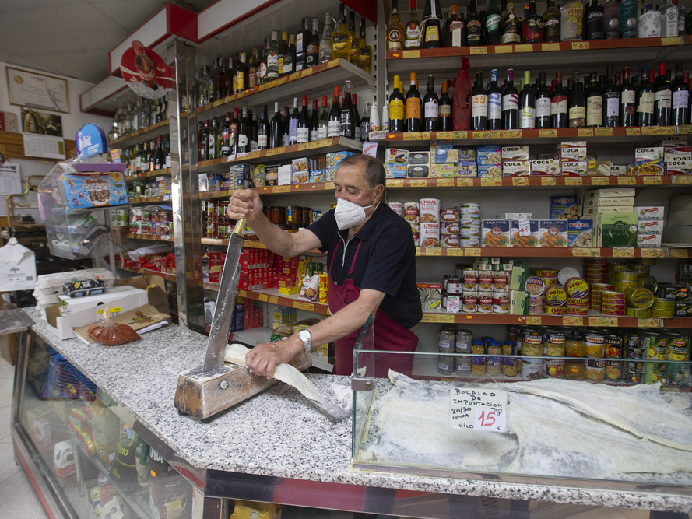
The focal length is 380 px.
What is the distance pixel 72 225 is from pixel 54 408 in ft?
3.52

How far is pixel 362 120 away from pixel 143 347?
2.19 m

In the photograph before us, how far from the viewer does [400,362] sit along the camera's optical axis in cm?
97

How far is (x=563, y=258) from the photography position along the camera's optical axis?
2.87 metres

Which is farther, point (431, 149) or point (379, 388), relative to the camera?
point (431, 149)

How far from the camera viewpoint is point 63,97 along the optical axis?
5487mm

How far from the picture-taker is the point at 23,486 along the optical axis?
7.87 feet

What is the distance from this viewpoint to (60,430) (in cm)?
207

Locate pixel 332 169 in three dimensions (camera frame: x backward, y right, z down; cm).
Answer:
(-280, -9, -67)

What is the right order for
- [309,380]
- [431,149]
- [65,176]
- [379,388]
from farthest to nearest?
[431,149] → [65,176] → [309,380] → [379,388]

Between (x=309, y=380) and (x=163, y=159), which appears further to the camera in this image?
(x=163, y=159)

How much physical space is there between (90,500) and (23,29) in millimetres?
4619

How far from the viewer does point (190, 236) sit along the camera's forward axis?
3088mm

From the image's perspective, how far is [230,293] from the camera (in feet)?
3.88

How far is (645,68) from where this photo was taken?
233 centimetres

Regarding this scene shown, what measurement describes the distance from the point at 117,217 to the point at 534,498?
17.9 ft

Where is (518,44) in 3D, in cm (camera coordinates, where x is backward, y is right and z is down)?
(-239, 111, -138)

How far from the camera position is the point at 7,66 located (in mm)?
4950

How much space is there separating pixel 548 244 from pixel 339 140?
1598 millimetres

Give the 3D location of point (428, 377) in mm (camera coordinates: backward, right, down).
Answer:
(-1024, 227, 324)

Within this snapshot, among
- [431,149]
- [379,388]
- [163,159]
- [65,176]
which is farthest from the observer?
[163,159]

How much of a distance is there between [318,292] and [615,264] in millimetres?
2159

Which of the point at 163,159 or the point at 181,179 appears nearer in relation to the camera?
the point at 181,179
